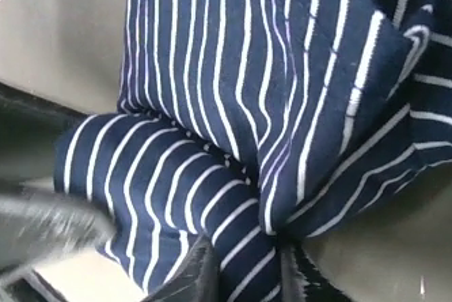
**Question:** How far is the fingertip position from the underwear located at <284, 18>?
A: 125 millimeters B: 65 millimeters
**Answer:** B

